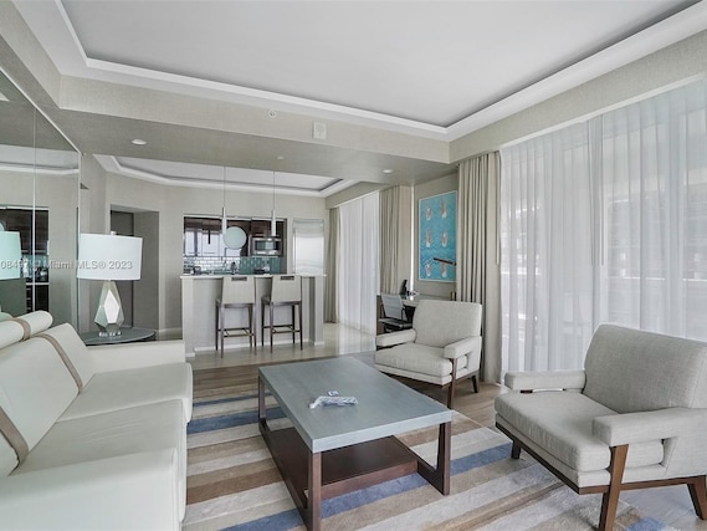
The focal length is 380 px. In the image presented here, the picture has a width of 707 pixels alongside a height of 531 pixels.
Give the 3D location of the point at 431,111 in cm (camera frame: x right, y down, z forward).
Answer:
(78, -152, 375)

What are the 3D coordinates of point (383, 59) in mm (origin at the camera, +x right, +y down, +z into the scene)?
(224, -1514, 2800)

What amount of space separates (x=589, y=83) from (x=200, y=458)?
3.78m

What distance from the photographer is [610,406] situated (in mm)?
2116

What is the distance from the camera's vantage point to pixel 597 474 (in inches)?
64.5

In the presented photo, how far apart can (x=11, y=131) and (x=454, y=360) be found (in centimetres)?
349

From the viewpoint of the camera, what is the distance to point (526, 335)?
362 centimetres

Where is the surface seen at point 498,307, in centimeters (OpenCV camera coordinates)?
(151, 44, 389)

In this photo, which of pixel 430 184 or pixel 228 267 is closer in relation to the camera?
pixel 430 184

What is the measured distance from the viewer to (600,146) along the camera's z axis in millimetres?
2937

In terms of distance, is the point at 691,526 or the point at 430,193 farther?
the point at 430,193

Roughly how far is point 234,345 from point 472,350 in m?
3.62

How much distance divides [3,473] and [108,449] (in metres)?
0.32

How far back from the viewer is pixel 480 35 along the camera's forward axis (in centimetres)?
250

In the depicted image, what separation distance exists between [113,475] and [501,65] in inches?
130

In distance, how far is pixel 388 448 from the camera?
2.21 m

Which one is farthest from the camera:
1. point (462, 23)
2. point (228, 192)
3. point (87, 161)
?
point (228, 192)

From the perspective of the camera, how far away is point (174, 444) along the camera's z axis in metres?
1.68

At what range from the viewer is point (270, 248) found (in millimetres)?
7100

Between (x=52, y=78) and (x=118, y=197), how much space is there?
353 centimetres

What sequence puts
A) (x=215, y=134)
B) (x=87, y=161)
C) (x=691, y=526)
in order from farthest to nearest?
(x=87, y=161) → (x=215, y=134) → (x=691, y=526)

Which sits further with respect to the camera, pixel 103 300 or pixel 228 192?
pixel 228 192

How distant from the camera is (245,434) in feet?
8.81
